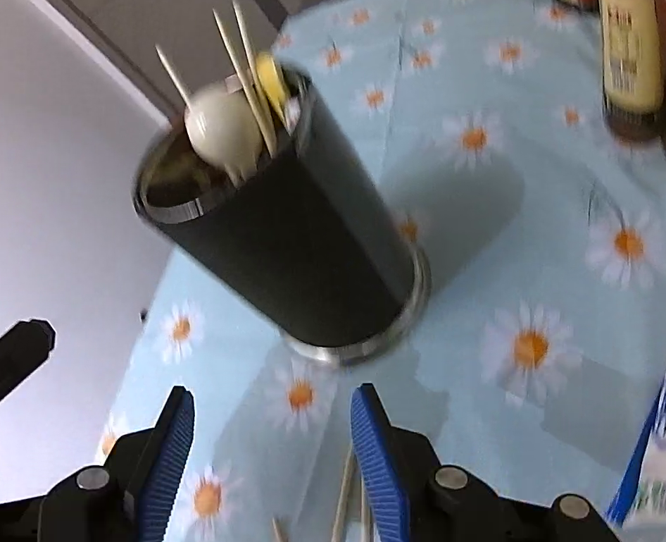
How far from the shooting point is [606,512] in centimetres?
16.6

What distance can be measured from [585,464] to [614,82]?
0.809ft

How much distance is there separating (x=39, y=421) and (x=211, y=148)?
1411 millimetres

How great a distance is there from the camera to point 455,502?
0.071 m

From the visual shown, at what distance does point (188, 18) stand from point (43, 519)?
59.06 inches

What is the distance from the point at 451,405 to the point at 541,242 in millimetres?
122

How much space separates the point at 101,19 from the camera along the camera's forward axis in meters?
1.197

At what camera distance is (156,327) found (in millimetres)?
392

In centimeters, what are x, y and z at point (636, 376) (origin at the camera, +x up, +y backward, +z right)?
(-5.5, -19.5, 17.4)

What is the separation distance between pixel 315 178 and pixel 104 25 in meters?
1.570

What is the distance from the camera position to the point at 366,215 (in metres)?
0.220

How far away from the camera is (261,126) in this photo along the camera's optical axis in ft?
0.726

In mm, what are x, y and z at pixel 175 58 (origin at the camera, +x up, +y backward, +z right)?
(783, -1359, -542)

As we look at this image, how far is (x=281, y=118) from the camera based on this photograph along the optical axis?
0.719 ft

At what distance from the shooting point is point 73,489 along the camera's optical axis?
0.205 feet

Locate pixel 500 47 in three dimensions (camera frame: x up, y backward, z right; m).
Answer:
(0.231, -0.384, 0.182)

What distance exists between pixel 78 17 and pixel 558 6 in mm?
1542

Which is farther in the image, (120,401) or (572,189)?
(120,401)

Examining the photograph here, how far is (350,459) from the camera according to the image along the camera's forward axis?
0.247 m

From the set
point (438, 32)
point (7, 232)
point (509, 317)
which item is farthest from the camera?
point (7, 232)

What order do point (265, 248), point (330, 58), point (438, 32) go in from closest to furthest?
point (265, 248) → point (438, 32) → point (330, 58)

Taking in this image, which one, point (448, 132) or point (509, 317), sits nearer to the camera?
point (509, 317)

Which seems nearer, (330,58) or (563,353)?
(563,353)
